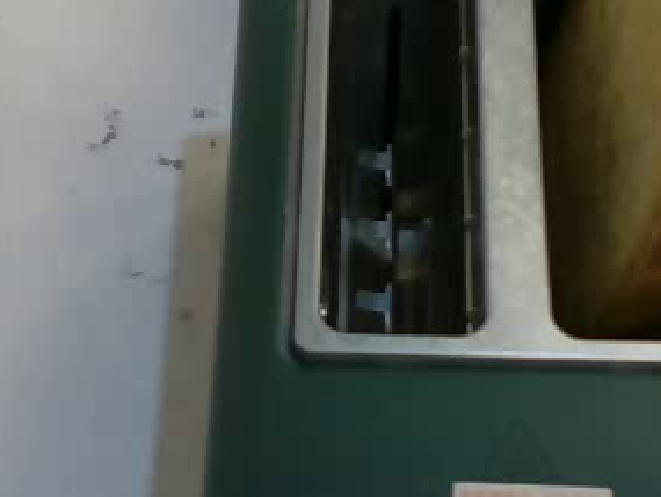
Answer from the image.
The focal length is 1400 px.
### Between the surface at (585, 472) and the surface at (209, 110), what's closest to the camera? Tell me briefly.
The nearer one is the surface at (585, 472).

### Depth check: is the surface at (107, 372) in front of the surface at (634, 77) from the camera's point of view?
nope

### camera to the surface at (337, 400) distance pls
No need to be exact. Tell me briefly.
0.28m from the camera.

